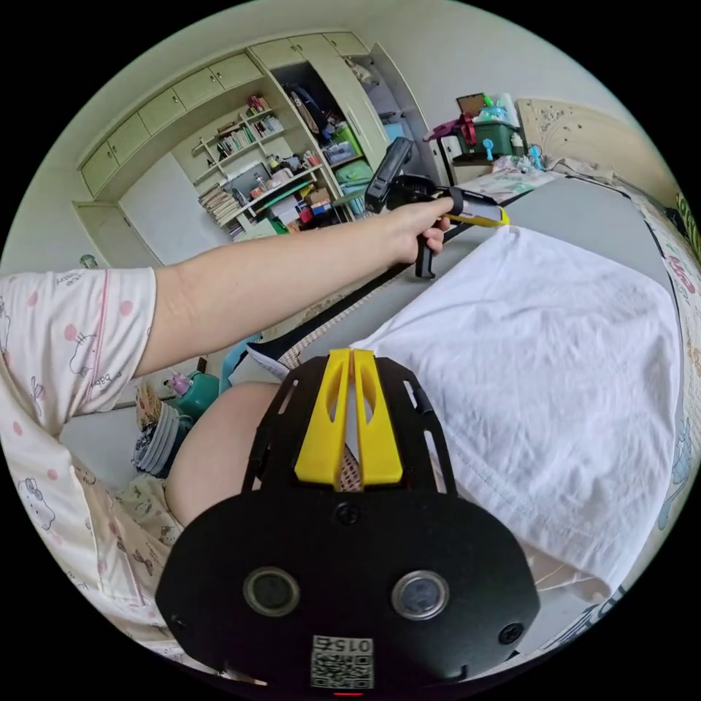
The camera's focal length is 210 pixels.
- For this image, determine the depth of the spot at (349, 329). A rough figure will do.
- ~31 cm
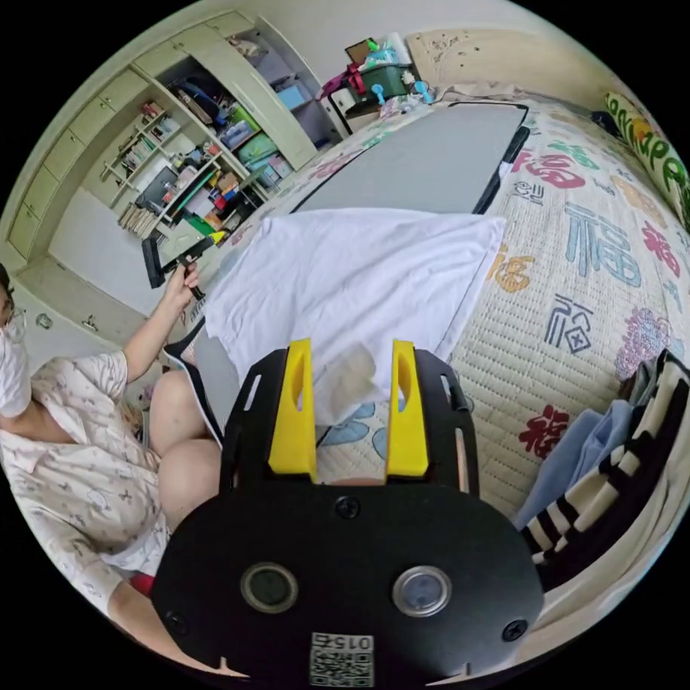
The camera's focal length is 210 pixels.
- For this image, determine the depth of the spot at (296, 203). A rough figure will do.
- ~57 cm
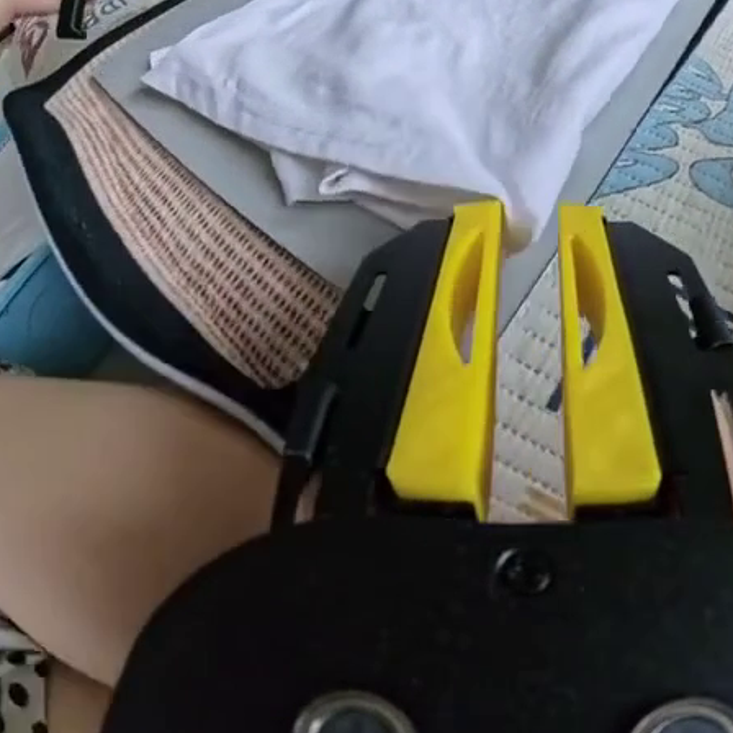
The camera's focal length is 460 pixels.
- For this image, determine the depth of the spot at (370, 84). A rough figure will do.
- ~26 cm
